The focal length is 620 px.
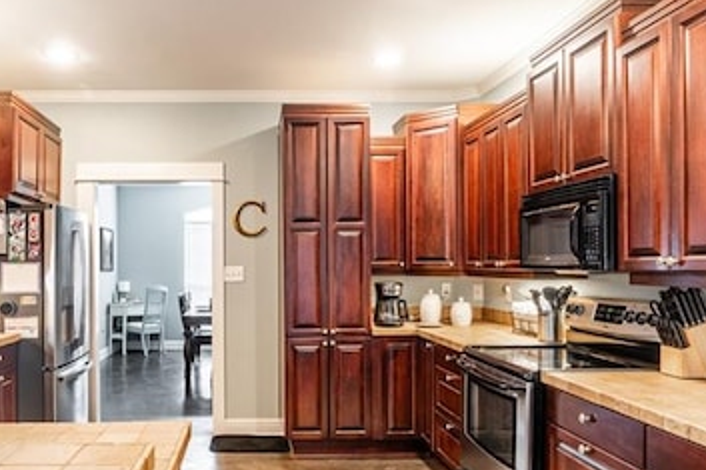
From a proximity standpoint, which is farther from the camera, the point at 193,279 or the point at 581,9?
the point at 193,279

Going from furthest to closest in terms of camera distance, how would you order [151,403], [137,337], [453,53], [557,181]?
[137,337] > [151,403] > [453,53] > [557,181]

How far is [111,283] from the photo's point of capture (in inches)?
344

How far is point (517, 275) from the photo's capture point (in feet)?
12.6

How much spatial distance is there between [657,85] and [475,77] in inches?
94.9

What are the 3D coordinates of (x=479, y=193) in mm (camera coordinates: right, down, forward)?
(798, -264, 4289)

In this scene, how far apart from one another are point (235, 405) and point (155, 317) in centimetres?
470

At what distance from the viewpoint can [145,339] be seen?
8.51 metres

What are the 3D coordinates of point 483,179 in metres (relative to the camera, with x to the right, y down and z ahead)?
(0.81, -0.35, 4.24)

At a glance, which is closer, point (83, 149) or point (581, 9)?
point (581, 9)

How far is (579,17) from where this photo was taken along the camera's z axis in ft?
12.3

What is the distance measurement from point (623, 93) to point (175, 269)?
781 cm

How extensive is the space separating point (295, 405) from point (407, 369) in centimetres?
81

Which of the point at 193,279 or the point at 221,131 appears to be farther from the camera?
the point at 193,279

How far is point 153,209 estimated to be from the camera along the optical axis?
9.36 m

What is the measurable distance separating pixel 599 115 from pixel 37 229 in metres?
3.18

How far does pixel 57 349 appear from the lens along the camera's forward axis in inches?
147

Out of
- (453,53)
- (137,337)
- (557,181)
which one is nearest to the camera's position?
(557,181)

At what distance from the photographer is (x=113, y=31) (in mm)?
3492

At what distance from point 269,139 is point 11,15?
6.87ft

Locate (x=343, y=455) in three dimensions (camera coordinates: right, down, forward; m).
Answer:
(-0.08, 1.54, 4.24)

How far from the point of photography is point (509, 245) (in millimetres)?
3898

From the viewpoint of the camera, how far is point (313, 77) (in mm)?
4568
